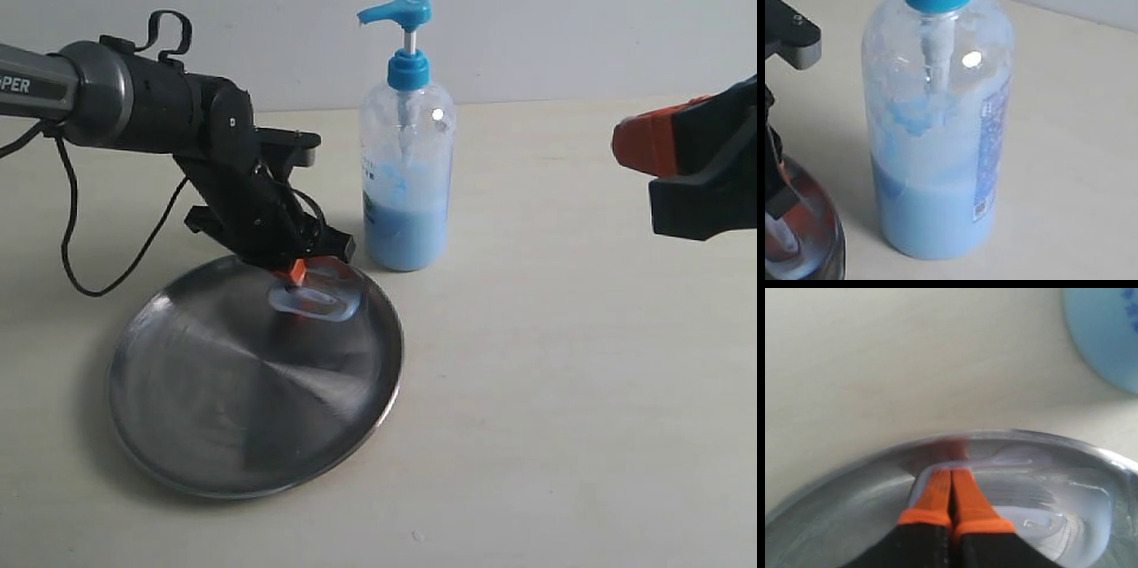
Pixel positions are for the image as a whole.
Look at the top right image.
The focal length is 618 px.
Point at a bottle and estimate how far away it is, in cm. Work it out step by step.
Pixel: (936, 123)
Opposite edges: (862, 72), (1011, 72)
Apparent size = 1011 − 862 = 149 px
Actual size ≈ 8.6 cm
Depth = focal length × actual size ÷ apparent size = 618 × 8.6 ÷ 149 = 35.7 cm
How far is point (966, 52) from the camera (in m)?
0.335
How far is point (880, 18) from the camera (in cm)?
35.3
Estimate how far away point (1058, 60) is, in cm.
59.8
